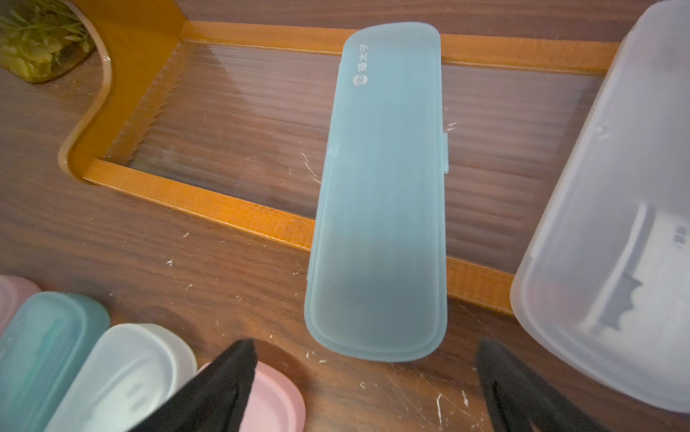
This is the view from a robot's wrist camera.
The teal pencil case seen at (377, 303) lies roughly 3.4 centimeters from the fingertips.
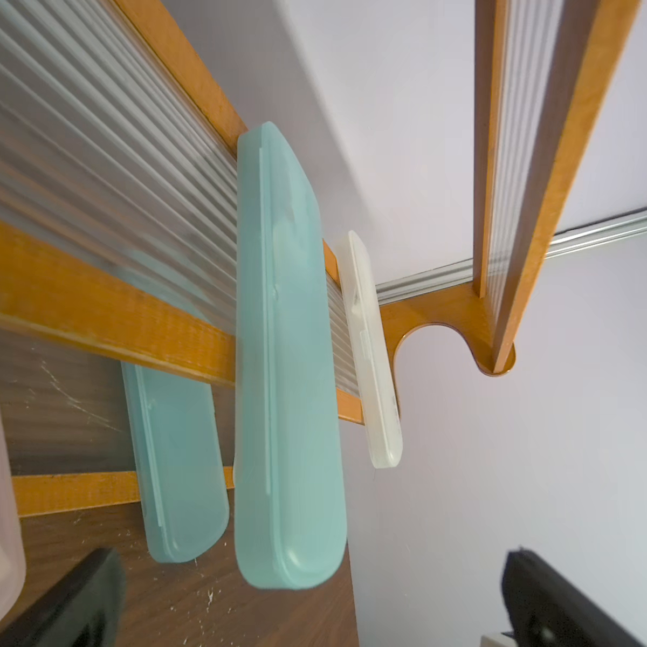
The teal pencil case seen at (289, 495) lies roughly 4.1 centimeters from the fingertips.
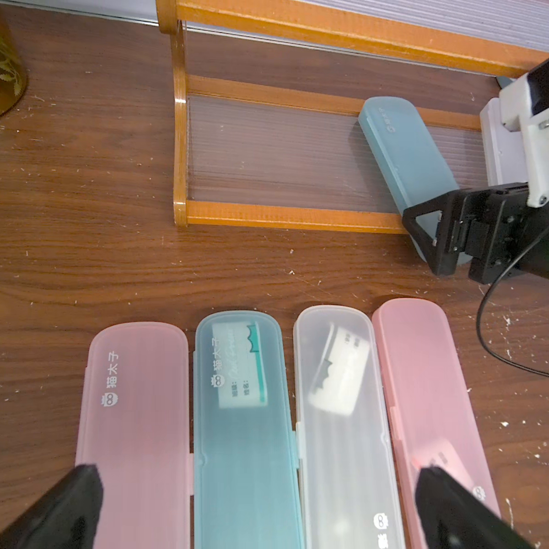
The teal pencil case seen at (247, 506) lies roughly 14.9 centimeters from the fingertips.
